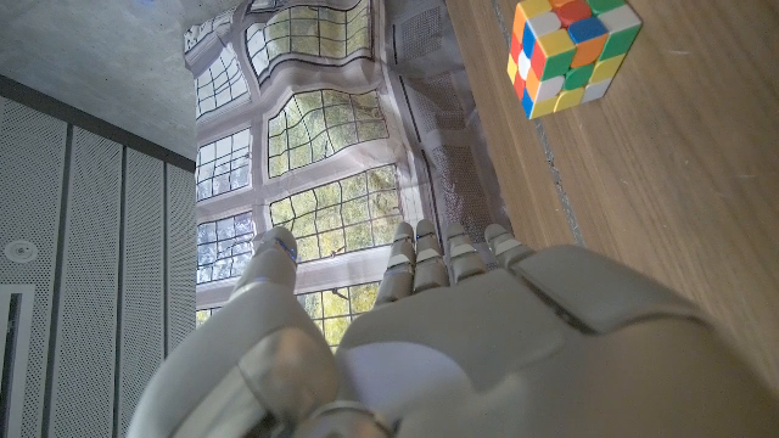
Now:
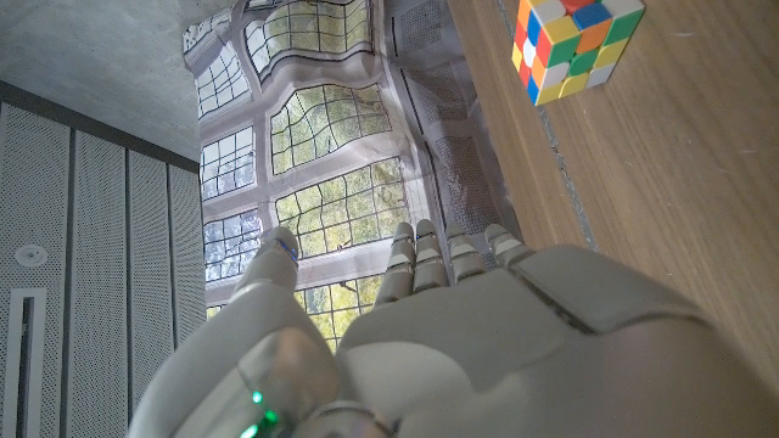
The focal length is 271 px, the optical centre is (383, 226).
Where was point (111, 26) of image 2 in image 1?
[112, 23]
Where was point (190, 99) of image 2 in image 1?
[189, 98]
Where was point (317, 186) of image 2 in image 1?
[312, 191]
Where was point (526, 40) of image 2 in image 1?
[521, 52]
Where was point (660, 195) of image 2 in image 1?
[655, 215]
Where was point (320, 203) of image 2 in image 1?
[315, 208]
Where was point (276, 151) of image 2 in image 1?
[273, 154]
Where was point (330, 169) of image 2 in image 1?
[326, 174]
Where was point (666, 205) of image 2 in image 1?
[661, 226]
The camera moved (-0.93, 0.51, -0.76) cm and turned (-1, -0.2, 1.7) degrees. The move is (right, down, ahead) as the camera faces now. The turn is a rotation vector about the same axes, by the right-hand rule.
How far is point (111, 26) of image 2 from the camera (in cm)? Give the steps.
Same point in image 1: (112, 23)
Lens distortion: small, but non-square pixels can throw off triangulation
Estimated depth: about 91.5 cm
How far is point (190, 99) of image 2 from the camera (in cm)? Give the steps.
Same point in image 1: (189, 98)
Lens distortion: small, but non-square pixels can throw off triangulation
Estimated depth: about 125.0 cm
